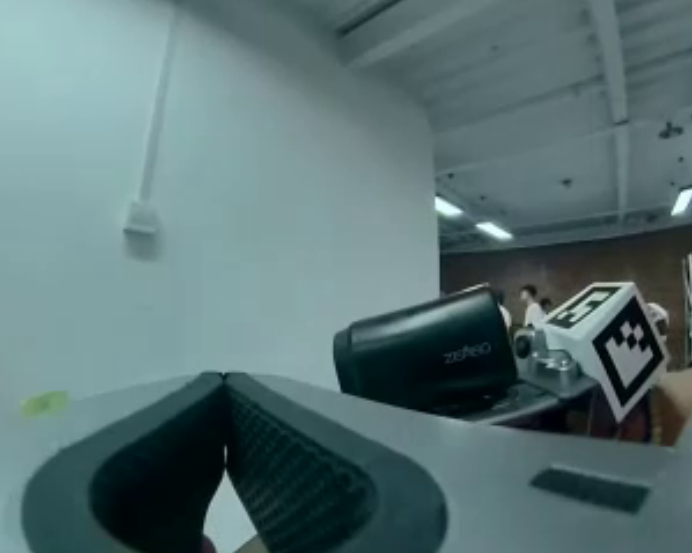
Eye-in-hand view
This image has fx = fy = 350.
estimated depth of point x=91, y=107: 76 cm
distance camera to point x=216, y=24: 112 cm
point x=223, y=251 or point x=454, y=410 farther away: point x=223, y=251
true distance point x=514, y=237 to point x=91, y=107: 645 cm
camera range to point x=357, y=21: 171 cm
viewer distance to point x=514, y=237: 609 cm
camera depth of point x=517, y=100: 261 cm
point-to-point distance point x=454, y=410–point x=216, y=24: 152 cm
